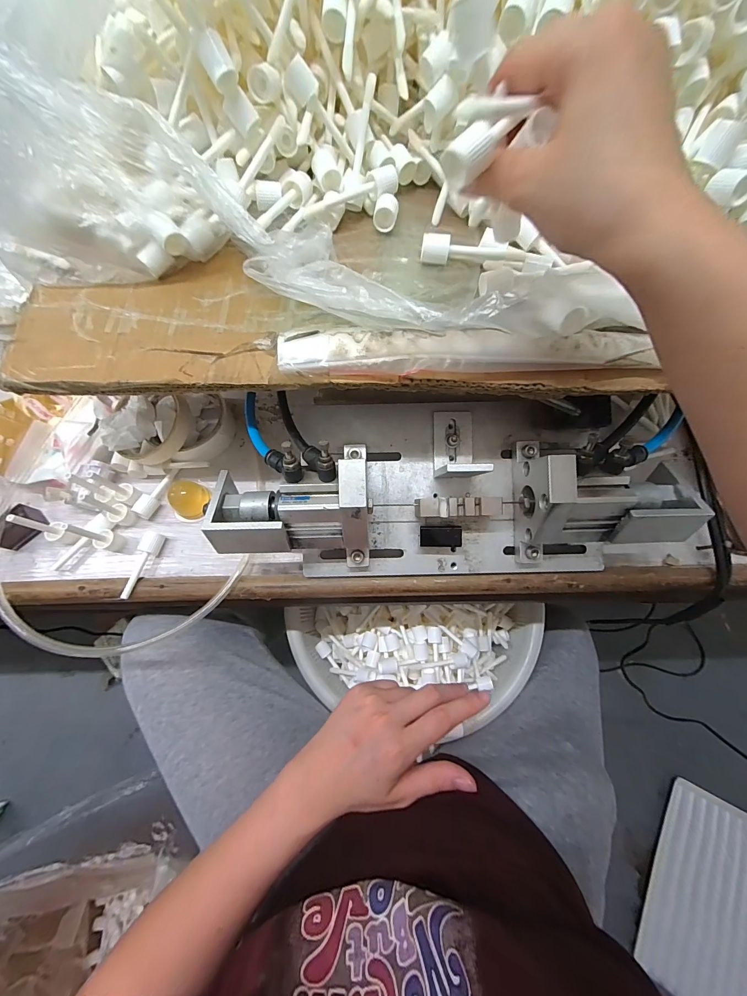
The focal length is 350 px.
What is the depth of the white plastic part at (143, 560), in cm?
33.6
